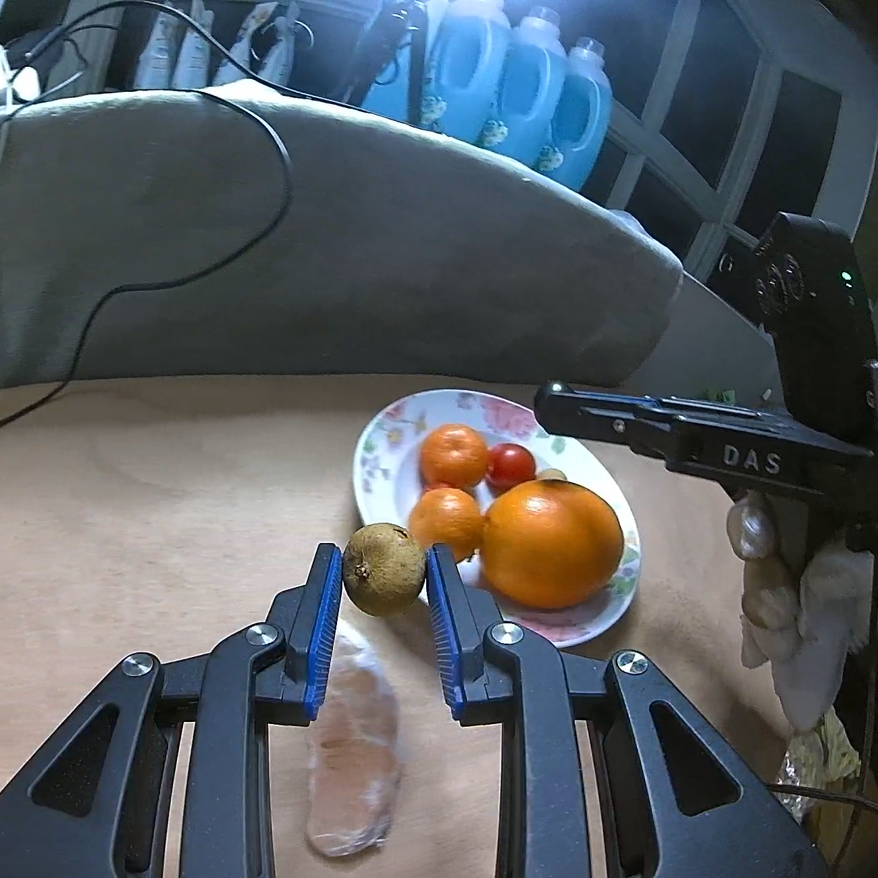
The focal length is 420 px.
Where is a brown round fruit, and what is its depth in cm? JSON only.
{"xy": [383, 559], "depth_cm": 11.4}
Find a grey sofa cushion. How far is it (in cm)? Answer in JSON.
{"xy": [420, 251], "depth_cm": 25.9}
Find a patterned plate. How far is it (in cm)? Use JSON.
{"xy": [386, 452], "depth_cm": 23.2}
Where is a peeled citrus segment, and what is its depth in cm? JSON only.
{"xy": [352, 736], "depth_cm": 12.4}
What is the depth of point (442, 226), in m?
0.25
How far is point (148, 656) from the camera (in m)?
0.07
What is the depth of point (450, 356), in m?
0.34
